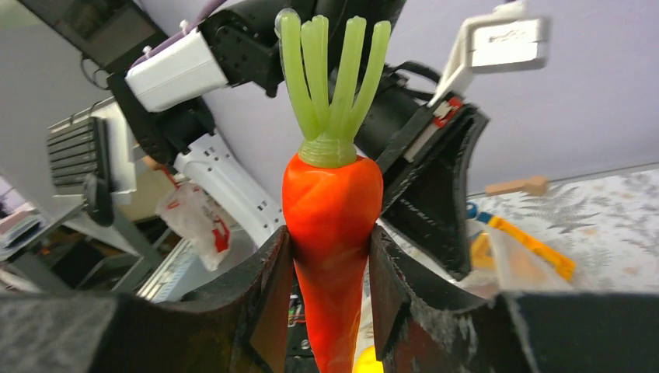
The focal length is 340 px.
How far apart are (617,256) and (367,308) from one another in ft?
1.148

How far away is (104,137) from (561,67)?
83.0 cm

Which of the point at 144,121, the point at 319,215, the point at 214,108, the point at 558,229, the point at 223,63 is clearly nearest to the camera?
the point at 319,215

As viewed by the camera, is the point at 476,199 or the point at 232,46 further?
the point at 476,199

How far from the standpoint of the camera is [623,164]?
0.591 m

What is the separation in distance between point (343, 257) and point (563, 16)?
60.5 centimetres

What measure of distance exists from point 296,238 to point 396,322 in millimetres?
66

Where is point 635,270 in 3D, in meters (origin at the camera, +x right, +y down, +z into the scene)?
(0.381, 0.101, 0.419)

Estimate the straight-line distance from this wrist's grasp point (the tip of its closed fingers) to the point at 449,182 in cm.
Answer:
11.8

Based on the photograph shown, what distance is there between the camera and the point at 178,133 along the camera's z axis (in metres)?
0.441

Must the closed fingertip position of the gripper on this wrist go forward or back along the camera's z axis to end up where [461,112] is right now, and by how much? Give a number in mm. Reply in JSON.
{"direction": "forward", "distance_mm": 56}

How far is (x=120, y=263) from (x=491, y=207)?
8.435ft

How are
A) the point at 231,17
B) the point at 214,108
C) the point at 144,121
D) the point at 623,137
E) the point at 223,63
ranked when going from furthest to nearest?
the point at 214,108
the point at 623,137
the point at 144,121
the point at 223,63
the point at 231,17

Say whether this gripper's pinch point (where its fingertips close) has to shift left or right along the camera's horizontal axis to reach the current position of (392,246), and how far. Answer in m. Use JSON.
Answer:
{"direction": "right", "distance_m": 0.021}

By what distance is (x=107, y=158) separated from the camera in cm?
62.7

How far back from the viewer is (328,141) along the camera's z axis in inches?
4.68

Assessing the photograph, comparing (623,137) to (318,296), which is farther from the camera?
(623,137)

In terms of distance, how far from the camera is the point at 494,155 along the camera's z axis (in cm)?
68.0

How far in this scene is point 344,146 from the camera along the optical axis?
120mm

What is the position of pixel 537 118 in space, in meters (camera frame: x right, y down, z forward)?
(0.379, -0.133, 0.617)

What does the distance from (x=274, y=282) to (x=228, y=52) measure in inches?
9.33

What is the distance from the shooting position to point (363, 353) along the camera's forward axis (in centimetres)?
45.7

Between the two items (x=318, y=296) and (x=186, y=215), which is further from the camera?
(x=186, y=215)

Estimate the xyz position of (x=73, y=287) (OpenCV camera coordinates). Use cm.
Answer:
(-169.9, 63.4, 217.7)

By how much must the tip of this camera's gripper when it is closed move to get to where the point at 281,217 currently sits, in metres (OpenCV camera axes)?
(-0.073, 0.021, 0.339)

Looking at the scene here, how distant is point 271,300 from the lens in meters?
0.086

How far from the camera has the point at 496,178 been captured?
0.706 metres
